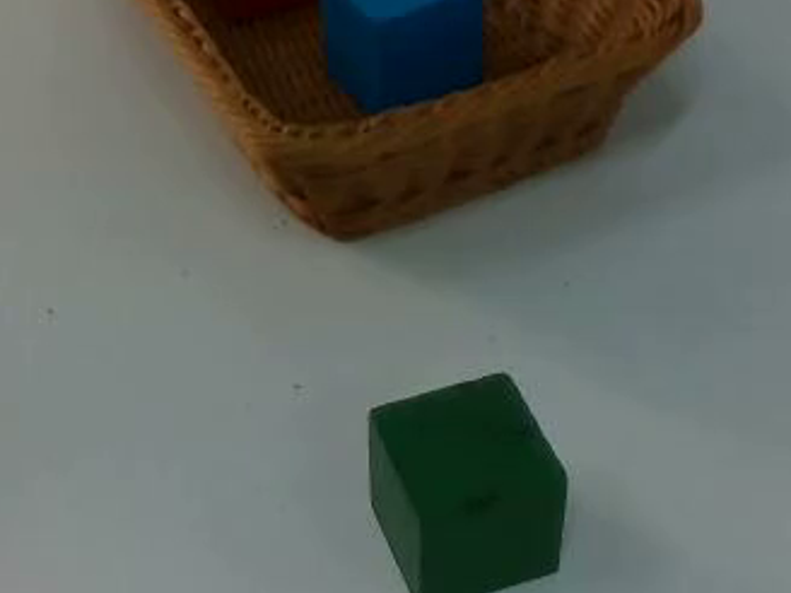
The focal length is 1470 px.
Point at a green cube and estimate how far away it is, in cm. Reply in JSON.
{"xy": [466, 492], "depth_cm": 43.9}
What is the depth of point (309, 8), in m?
0.684
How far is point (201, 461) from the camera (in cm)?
51.8
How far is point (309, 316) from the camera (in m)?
0.564
